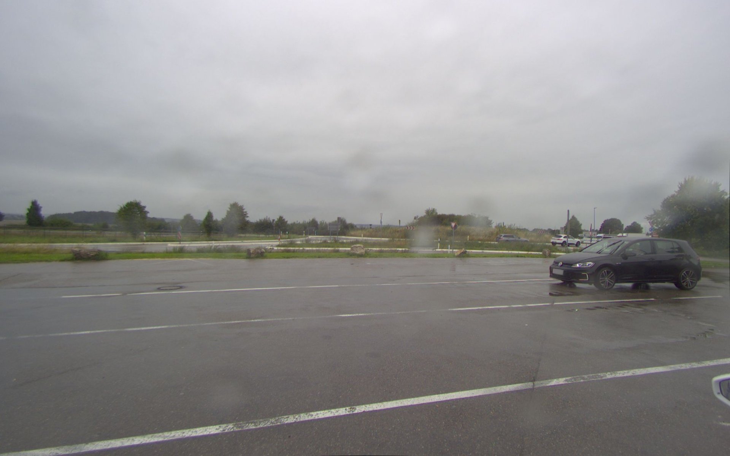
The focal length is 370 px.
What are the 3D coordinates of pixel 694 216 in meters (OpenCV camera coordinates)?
(21.15, -0.89, 24.28)

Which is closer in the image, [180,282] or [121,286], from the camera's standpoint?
[121,286]

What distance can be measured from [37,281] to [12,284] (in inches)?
18.9

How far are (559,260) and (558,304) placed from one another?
3.94 meters

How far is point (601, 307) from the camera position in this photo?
7.64 m

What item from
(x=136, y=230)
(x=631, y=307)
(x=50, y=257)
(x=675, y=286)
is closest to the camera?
(x=631, y=307)

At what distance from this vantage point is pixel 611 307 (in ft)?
24.8

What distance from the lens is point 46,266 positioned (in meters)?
12.1

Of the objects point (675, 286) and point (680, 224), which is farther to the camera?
point (680, 224)

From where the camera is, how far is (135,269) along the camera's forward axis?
12198 millimetres

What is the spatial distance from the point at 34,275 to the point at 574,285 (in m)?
15.2

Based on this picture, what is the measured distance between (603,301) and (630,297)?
1290 millimetres

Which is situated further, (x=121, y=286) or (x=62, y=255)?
(x=62, y=255)

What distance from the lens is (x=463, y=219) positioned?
240 ft

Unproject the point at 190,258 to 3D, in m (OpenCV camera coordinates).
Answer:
(-7.43, 1.11, 15.69)

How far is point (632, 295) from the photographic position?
9.07 m

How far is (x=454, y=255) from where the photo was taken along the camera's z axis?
2124cm

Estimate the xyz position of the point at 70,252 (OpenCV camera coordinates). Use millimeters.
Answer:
(-11964, 830, 15074)

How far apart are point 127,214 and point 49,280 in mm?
40471

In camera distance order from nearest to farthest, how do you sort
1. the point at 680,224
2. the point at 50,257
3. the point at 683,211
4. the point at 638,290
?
the point at 638,290 → the point at 50,257 → the point at 683,211 → the point at 680,224

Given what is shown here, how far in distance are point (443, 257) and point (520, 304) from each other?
11205mm

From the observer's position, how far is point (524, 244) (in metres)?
40.6

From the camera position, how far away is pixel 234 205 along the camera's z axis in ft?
196
